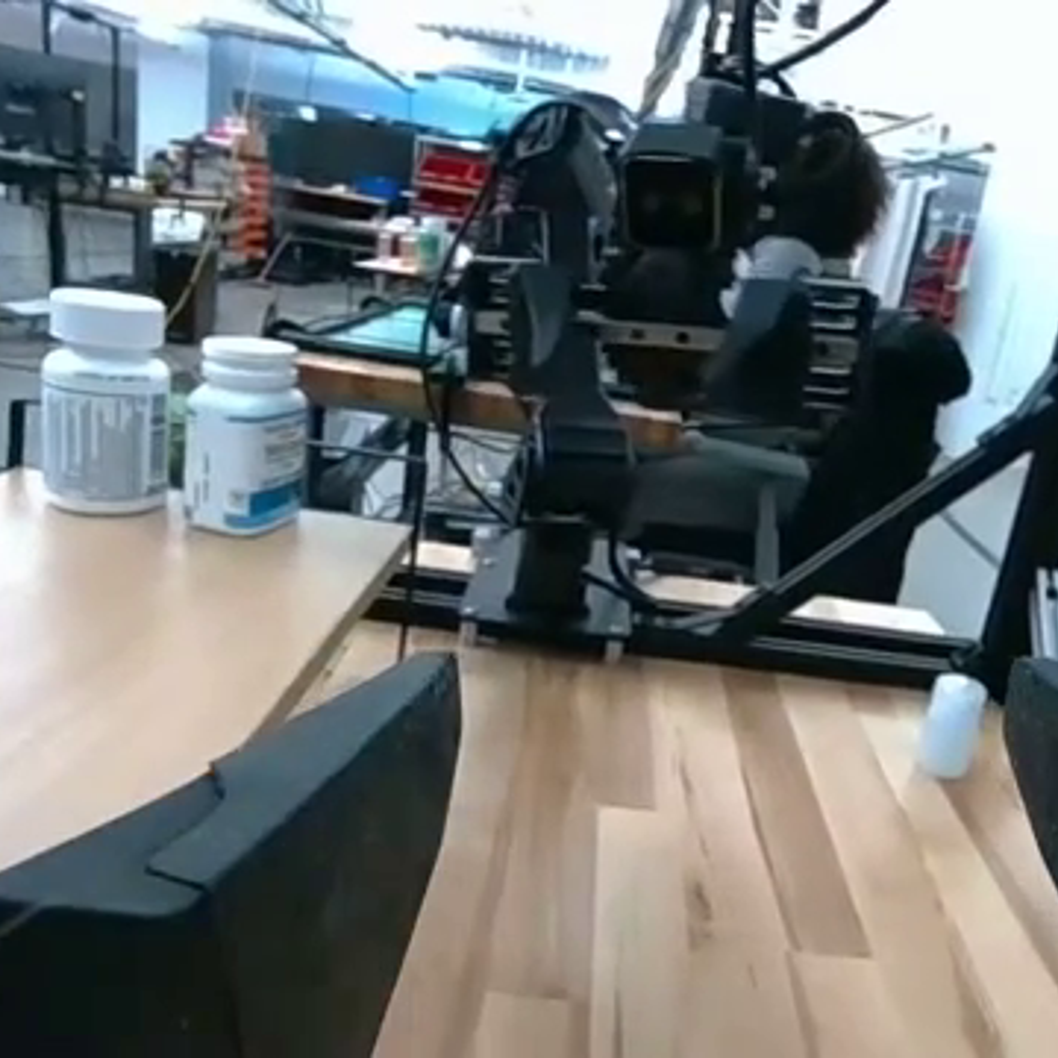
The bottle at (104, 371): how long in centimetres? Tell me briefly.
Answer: My estimate is 8.9 centimetres.
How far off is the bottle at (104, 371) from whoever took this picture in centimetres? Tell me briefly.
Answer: Roughly 37.4 centimetres from the viewpoint.
